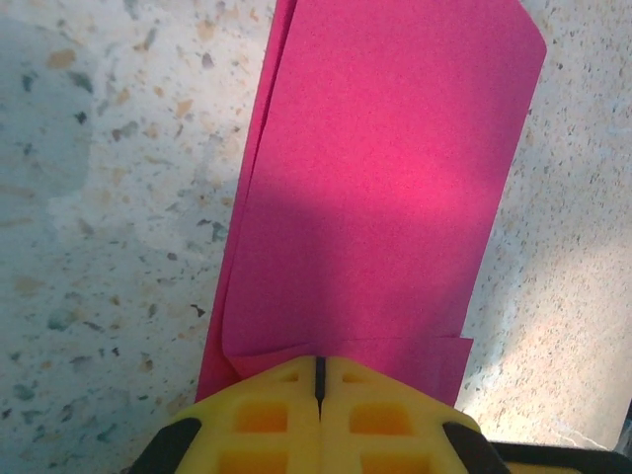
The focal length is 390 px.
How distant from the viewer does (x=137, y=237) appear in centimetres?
6.2

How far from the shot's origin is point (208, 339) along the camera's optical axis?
2.94 inches

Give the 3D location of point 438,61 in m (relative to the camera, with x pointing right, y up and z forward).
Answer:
(0.032, 0.045, 0.098)

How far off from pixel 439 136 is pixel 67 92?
87mm

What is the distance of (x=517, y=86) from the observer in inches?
4.96

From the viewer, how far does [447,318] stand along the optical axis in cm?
13.1

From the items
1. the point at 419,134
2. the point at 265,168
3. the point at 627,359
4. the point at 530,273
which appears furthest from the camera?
the point at 627,359

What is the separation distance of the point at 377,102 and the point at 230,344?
0.062m

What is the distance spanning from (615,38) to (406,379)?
182 millimetres

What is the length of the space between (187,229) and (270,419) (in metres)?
0.039

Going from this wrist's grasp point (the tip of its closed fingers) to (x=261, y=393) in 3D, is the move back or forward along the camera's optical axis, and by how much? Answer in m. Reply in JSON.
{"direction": "back", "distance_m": 0.021}

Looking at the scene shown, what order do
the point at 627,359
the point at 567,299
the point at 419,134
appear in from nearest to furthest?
the point at 419,134, the point at 567,299, the point at 627,359

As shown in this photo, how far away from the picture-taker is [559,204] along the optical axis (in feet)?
0.580

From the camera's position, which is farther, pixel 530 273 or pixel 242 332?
pixel 530 273

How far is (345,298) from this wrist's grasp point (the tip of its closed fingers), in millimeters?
20

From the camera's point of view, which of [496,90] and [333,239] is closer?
[333,239]

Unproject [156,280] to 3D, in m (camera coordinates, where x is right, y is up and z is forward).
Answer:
(-0.027, -0.008, 0.066)

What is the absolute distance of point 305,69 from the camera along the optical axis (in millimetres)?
75

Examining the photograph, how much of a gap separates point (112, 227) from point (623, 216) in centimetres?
31.0

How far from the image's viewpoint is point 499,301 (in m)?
0.158

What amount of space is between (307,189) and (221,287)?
0.088 feet

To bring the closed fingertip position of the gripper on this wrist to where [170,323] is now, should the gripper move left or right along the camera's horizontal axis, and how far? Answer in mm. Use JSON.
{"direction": "left", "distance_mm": 27}

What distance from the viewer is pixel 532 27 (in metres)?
0.124

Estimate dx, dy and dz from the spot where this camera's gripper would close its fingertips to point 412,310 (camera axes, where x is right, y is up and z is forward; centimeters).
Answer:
(2.8, 1.2, 2.3)

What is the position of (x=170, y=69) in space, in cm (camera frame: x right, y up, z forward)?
(-2.3, 2.6, 5.9)

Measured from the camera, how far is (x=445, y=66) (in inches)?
3.96
